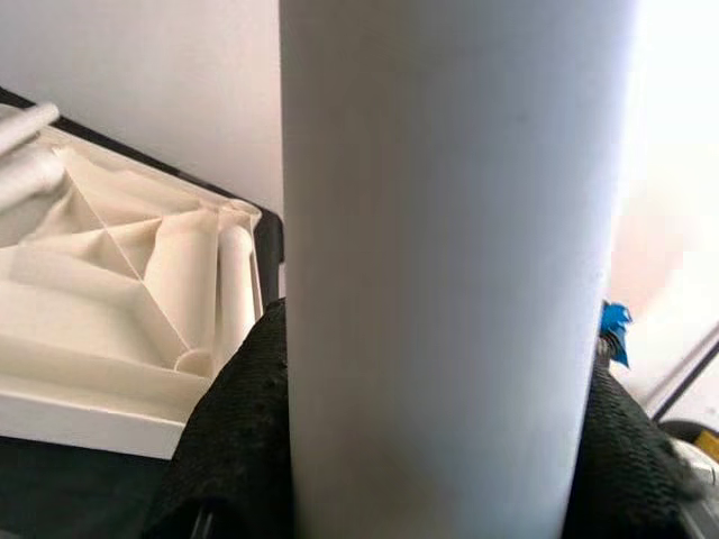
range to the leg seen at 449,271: 52 millimetres.
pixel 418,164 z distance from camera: 49 millimetres.
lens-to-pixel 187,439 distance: 60 millimetres.
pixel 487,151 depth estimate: 49 millimetres.
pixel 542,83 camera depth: 48 millimetres.
